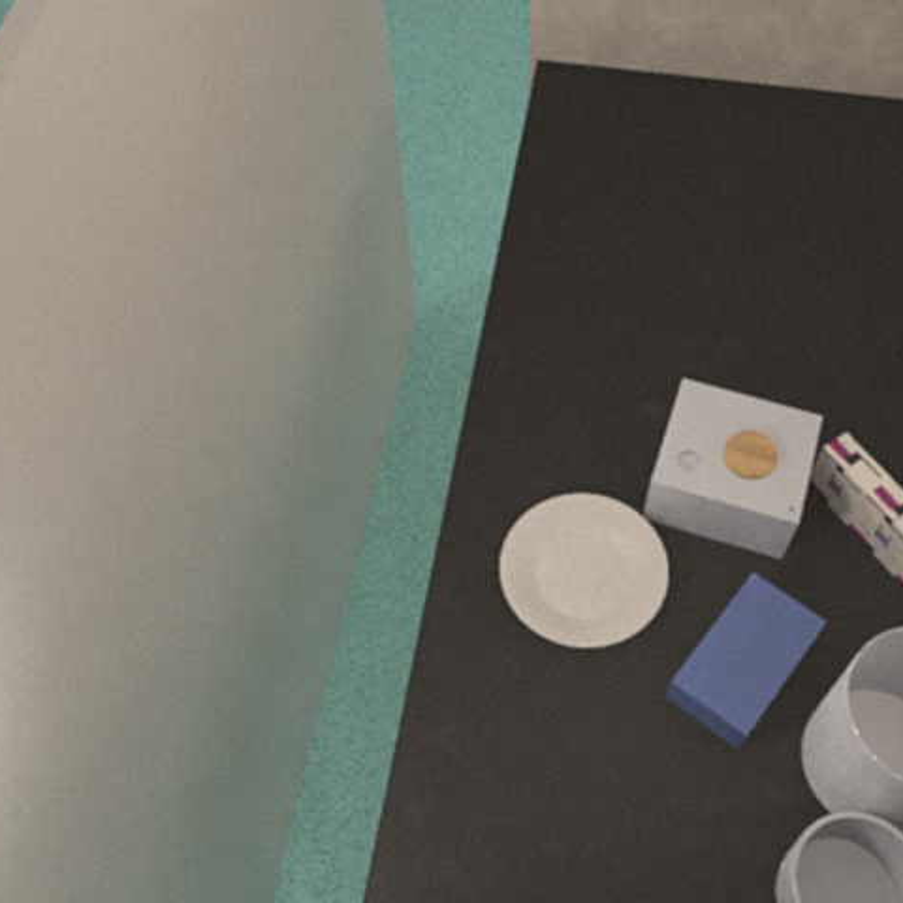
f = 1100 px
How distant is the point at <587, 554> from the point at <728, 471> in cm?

16.7

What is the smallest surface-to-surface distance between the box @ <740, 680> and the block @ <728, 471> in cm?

4.6

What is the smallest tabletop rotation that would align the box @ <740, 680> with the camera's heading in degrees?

44

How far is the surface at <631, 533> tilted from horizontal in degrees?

30

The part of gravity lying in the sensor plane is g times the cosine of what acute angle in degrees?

59

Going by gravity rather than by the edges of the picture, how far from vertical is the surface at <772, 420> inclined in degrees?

90

